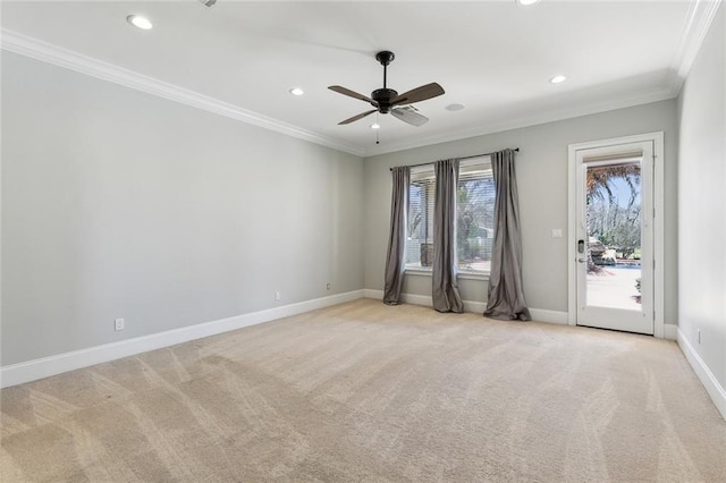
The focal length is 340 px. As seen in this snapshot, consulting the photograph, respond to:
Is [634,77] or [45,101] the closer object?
[45,101]

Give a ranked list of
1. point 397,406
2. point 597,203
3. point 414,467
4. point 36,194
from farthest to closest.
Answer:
point 597,203 → point 36,194 → point 397,406 → point 414,467

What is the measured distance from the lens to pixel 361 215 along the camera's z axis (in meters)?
6.57

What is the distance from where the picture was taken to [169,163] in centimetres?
382

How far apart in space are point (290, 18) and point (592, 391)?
3.76m

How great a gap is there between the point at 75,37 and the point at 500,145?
5062mm

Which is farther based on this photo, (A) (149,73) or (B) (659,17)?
(A) (149,73)

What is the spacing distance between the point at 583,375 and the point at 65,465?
12.1 feet

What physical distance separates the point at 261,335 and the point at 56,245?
219 centimetres

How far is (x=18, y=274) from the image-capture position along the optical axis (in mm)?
2840

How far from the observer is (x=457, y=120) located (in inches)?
197

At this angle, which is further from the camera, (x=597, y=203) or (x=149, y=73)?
(x=597, y=203)

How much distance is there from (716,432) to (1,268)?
17.3ft

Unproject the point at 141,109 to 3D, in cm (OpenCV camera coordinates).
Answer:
(-237, -142, 360)

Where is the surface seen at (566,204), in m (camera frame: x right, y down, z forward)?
(2.76, -0.50, 4.57)

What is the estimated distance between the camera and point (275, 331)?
430 cm

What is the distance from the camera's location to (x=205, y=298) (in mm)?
4156

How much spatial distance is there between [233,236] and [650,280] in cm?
522

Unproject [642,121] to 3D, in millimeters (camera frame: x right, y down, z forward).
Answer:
(3390, -1451, 4078)

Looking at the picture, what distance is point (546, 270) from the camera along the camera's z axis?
4.71 metres

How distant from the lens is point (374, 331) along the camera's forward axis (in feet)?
14.1

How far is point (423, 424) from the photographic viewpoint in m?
2.18

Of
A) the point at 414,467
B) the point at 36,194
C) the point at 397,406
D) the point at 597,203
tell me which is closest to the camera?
the point at 414,467
